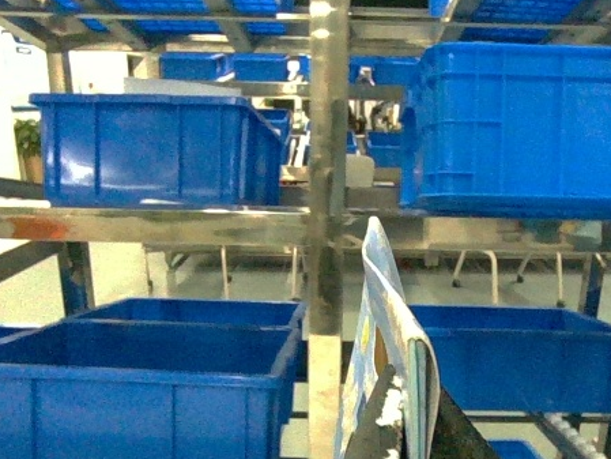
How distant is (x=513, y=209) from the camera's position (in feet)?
1.960

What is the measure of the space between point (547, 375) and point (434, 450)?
1.129 m

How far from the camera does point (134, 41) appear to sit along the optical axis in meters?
1.214

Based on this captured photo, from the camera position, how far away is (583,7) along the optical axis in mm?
973

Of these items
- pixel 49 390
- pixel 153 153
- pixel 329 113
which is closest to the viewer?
pixel 329 113

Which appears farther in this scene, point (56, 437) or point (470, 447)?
point (56, 437)

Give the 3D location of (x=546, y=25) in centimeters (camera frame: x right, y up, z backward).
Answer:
(46.1, 39.3, -103.4)

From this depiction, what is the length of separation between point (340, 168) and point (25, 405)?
535mm

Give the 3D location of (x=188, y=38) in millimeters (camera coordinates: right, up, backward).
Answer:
(-256, 421, -1262)

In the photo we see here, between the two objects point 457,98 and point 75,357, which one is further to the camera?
point 75,357

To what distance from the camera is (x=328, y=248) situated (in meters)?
0.599

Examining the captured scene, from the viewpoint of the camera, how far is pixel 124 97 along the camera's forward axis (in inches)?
34.15

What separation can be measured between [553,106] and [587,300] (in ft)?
3.027

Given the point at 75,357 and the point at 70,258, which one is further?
the point at 70,258

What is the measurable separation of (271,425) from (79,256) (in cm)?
85.9

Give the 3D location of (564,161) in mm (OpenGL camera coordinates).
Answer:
(272, 72, -561)

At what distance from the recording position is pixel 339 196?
59.7 centimetres

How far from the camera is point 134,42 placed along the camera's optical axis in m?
1.225

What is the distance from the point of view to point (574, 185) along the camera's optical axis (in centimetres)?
56.1

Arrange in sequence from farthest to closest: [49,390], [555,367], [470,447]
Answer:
[555,367], [49,390], [470,447]

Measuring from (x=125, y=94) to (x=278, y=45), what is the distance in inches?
18.34

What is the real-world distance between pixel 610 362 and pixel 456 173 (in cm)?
74.7

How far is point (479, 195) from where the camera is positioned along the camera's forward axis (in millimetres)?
566
